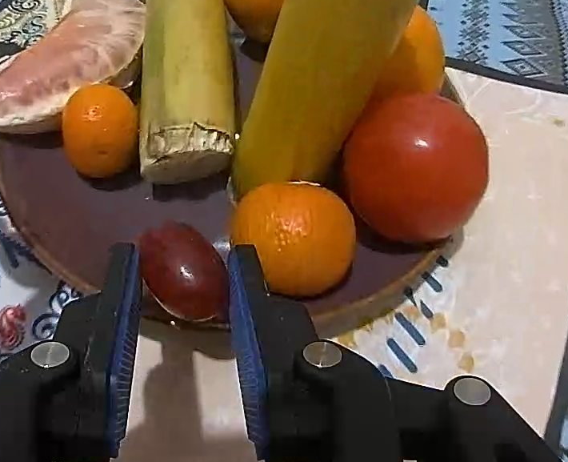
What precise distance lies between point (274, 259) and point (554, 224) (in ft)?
0.402

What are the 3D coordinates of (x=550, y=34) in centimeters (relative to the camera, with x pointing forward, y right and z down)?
(23.8, 15.8, -10.0)

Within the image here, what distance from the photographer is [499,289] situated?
0.171 metres

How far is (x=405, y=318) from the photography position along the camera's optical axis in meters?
0.167

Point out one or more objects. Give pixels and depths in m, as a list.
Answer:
- small orange (293, 239): 0.137 m
- brown plate (98, 219): 0.168 m
- red tomato (414, 168): 0.140 m

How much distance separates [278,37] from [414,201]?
63 millimetres

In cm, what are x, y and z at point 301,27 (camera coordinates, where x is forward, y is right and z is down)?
(12.6, 0.6, -5.4)

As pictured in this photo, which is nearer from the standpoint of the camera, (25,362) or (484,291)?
(25,362)

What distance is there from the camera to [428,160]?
13.9cm

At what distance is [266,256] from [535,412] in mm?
113

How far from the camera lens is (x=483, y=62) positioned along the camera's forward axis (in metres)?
0.228

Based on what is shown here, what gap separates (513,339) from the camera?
0.535 feet

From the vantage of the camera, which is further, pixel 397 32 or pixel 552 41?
pixel 552 41

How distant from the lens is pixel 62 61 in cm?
17.5

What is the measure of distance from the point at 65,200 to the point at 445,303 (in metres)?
0.142

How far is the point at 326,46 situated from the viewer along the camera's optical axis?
0.409 feet

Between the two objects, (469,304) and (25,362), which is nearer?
(25,362)

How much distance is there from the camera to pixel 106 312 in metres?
0.089
